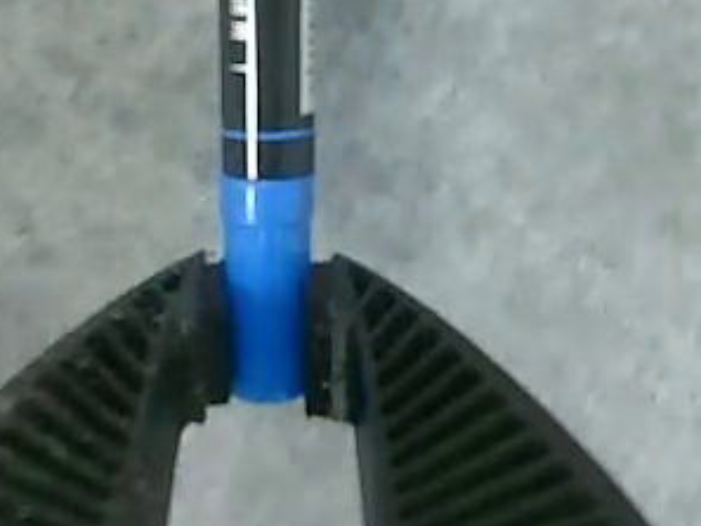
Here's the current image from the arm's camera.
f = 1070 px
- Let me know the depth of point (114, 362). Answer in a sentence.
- The distance from the camera to point (114, 362) comes out to 116 millimeters.
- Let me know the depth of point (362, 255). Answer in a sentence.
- The distance from the camera to point (362, 255) comes out to 208 millimeters.
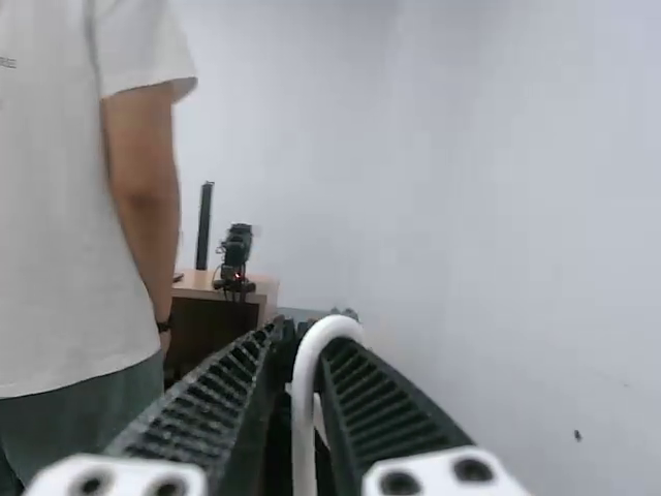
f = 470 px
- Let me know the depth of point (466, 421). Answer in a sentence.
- The distance from the camera to point (466, 421) comes out to 1120 millimeters.
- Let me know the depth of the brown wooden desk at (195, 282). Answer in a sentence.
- The distance from the camera to the brown wooden desk at (195, 282) comes out to 1140 millimeters.
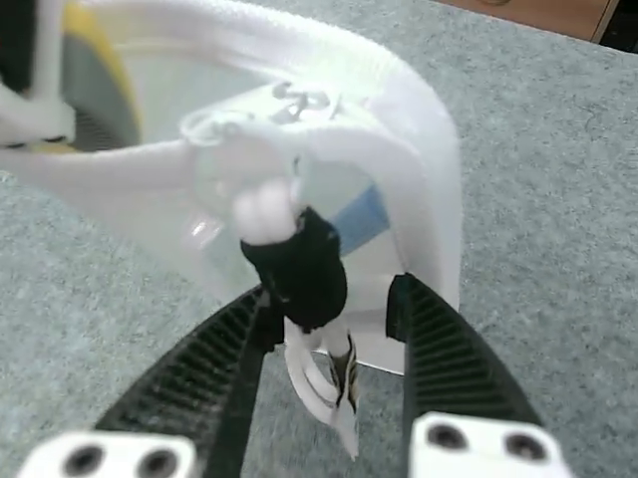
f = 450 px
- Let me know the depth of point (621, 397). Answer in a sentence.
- The distance from the camera to point (621, 397) comes out to 236 millimeters.
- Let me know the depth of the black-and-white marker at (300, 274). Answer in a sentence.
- The distance from the camera to the black-and-white marker at (300, 274) comes out to 120 millimeters.
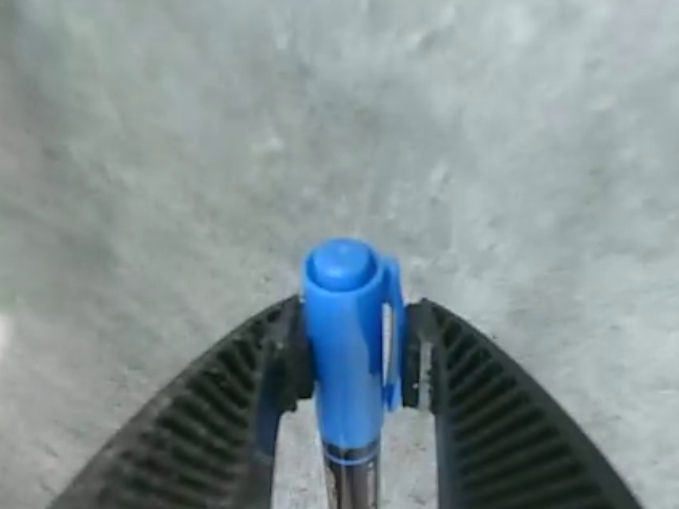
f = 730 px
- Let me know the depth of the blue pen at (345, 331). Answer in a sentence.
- The distance from the camera to the blue pen at (345, 331) comes out to 126 millimeters.
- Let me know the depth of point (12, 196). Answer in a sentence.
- The distance from the camera to point (12, 196) comes out to 205 millimeters.
